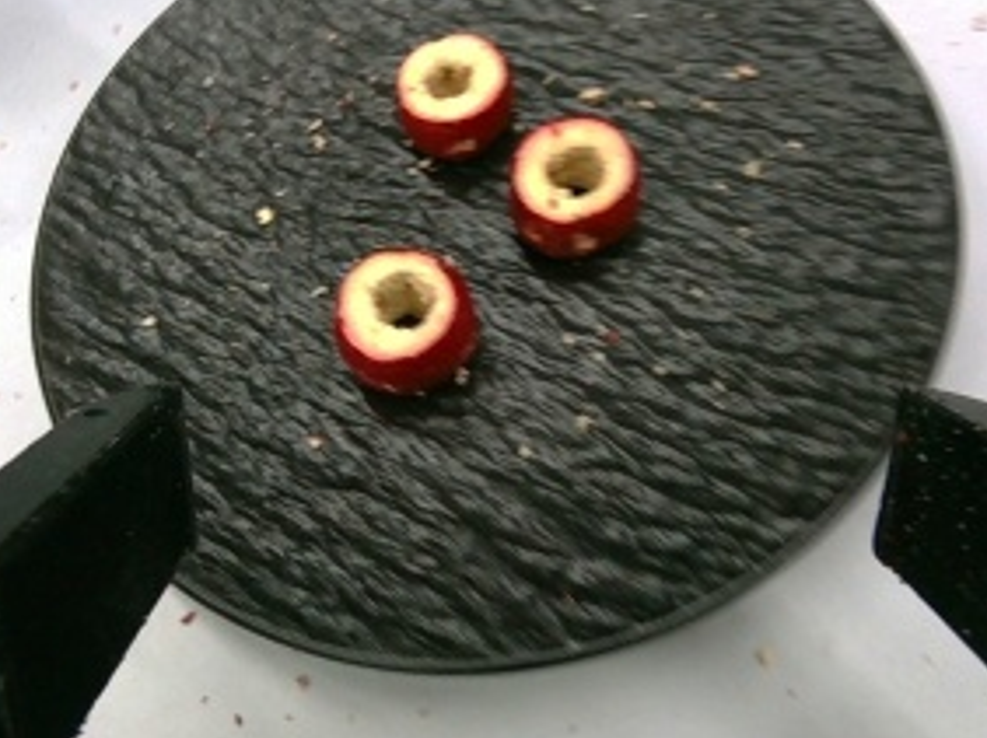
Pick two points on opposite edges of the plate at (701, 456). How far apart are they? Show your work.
Actual size ≈ 19.9 cm
Edges: (33, 300), (950, 300)
Size in the image = 950 - 33 = 917 px
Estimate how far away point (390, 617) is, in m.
0.141
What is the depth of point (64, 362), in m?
0.172
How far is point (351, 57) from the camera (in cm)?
20.9
